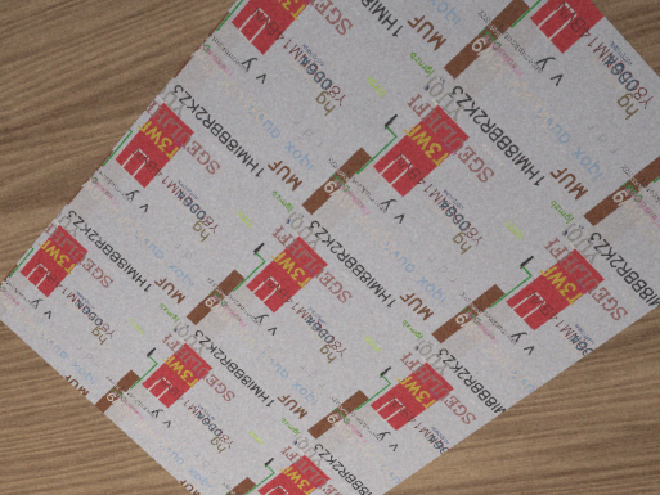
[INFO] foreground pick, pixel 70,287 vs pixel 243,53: pixel 243,53
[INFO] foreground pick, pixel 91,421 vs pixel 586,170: pixel 586,170
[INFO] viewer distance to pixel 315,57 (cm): 27
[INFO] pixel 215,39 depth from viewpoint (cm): 28
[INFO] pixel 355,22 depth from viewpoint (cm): 27
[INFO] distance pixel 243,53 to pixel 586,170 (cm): 15
